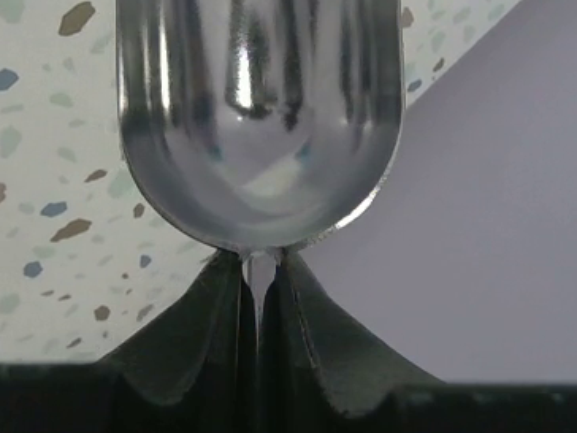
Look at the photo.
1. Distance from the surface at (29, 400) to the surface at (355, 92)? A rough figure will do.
0.10 m
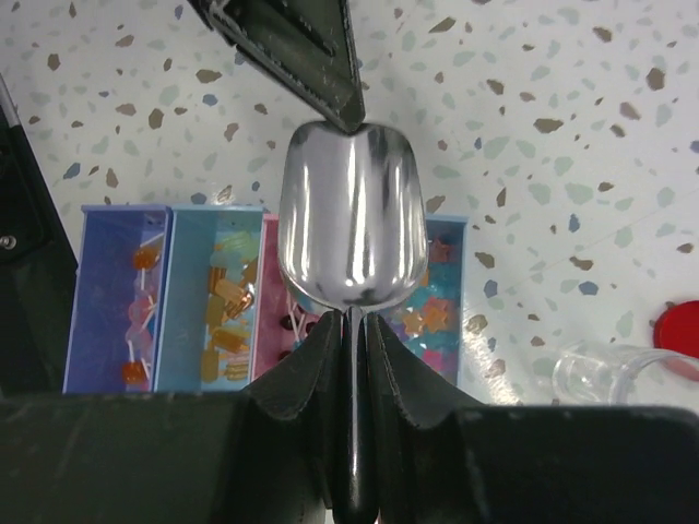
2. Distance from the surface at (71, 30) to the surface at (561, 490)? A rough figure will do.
0.58 m
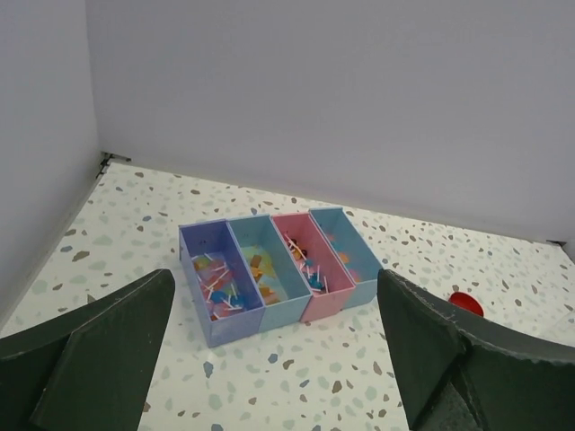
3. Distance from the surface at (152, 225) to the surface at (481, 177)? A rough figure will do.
0.70 m
